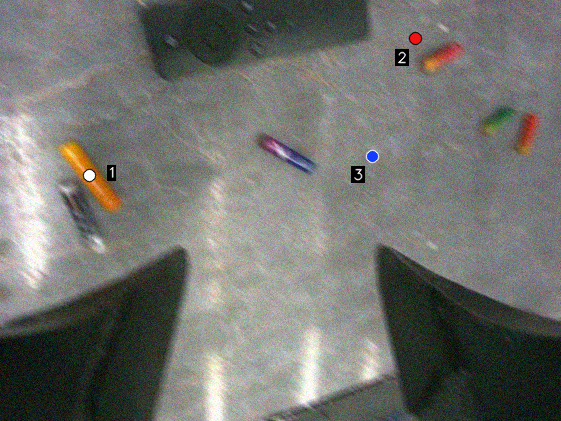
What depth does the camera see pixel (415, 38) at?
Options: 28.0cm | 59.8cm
28.0cm
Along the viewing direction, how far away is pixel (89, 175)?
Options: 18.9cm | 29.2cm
18.9cm
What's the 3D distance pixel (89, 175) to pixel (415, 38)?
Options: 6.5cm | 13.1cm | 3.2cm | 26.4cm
26.4cm
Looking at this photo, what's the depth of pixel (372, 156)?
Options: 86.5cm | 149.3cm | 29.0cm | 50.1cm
29.0cm
